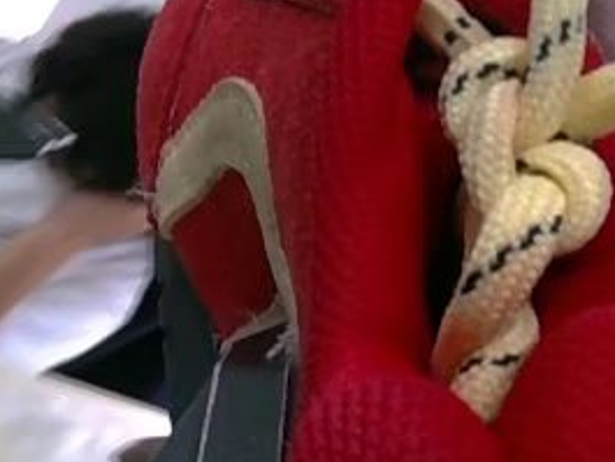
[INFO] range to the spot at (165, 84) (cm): 12.6
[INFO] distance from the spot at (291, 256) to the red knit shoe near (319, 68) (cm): 1.5
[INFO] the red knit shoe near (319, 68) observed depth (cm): 7.5
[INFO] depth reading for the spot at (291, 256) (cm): 7.4
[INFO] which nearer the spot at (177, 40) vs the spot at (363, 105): spot at (363, 105)
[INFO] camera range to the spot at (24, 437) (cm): 71.1
